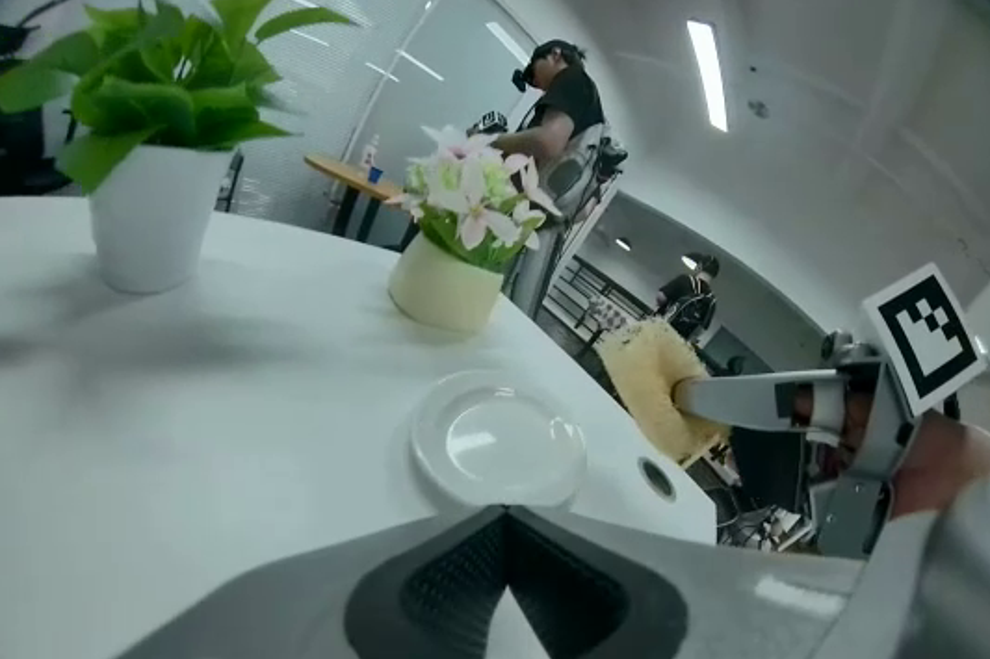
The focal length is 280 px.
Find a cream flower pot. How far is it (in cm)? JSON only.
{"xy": [433, 290], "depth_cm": 27.0}
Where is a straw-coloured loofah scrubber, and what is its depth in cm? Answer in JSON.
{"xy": [649, 359], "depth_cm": 17.1}
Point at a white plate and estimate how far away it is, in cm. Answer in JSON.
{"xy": [491, 439], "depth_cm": 19.5}
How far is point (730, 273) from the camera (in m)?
2.88
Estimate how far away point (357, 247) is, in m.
0.35
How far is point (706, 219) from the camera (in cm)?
257.5
